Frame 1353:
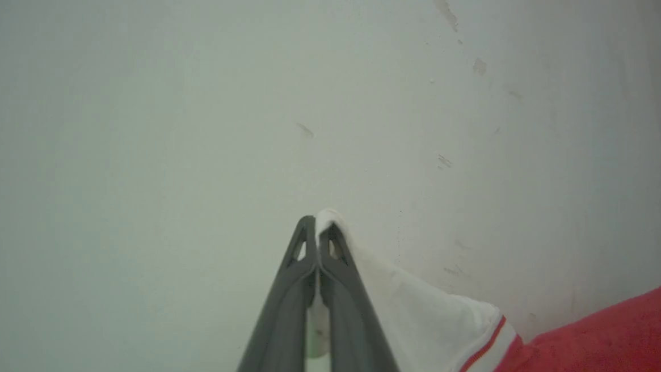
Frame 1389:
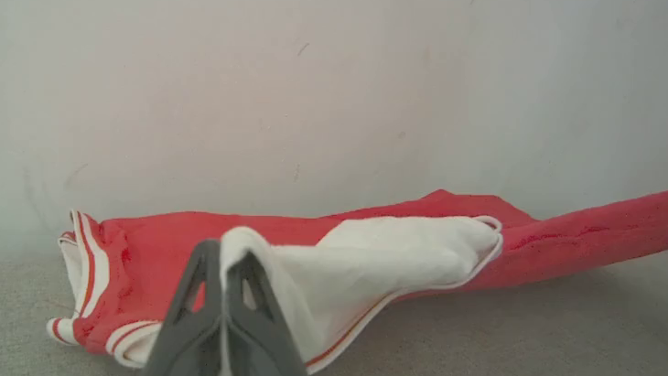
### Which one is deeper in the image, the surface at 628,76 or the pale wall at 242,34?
surface at 628,76

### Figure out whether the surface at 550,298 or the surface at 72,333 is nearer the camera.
surface at 72,333

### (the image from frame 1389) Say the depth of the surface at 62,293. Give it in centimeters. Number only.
23.7

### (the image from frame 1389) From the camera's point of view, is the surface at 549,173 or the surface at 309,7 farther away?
surface at 549,173

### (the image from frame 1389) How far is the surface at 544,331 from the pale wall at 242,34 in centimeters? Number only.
30.9

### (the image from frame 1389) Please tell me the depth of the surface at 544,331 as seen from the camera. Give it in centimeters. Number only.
30.9

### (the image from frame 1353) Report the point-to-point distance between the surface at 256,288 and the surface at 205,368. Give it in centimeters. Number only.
5.8

